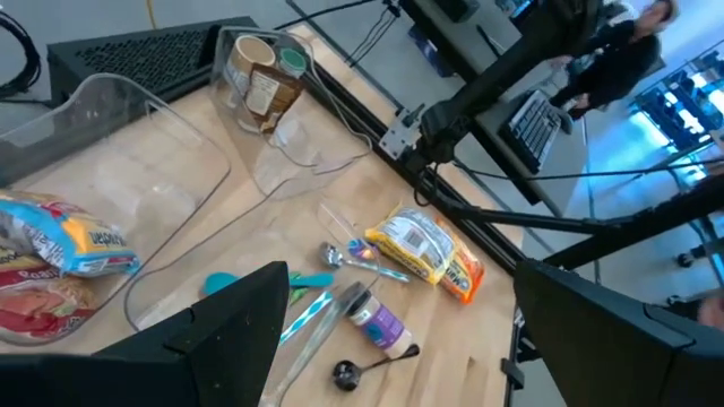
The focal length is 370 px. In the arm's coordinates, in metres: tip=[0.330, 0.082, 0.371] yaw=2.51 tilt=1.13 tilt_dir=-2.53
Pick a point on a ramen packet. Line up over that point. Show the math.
Ramen packet: pixel (46, 300)
Going straight down, the gripper lands: below the picture
Gap right in the picture ~ -0.118 m
Gap up in the picture ~ 0.062 m
Picture right, in the arm's axes = (cos(yaw), sin(yaw)) = (cos(2.51), sin(2.51)) = (-0.807, 0.590)
Picture up, in the arm's axes = (-sin(yaw), cos(yaw)) = (-0.590, -0.807)
Move = gap right * picture right + gap up * picture up = -0.118 * (-0.807, 0.590) + 0.062 * (-0.590, -0.807) = (0.059, -0.120) m
New position = tip + move = (0.330, 0.082) + (0.059, -0.120) = (0.389, -0.038) m
Length of the move = sqrt(0.059**2 + (-0.120)**2) = 0.134 m
Lined up to begin with (within 0.02 m)? 0.134 >= 0.02, so no
